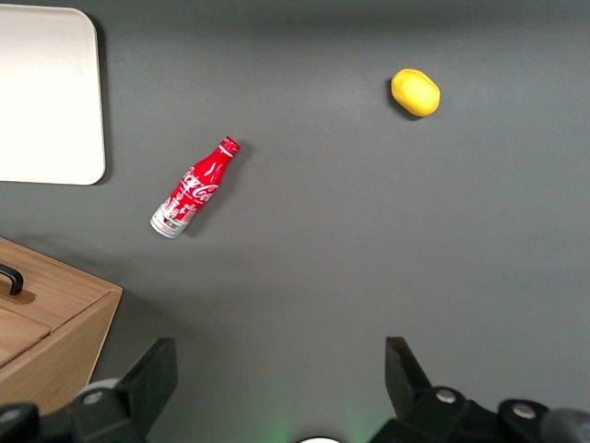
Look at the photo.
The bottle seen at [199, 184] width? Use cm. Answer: 5.1 cm
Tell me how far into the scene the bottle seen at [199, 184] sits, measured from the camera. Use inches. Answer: Roughly 21.9 in from the viewpoint.
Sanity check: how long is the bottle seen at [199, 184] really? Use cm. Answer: About 19.9 cm.
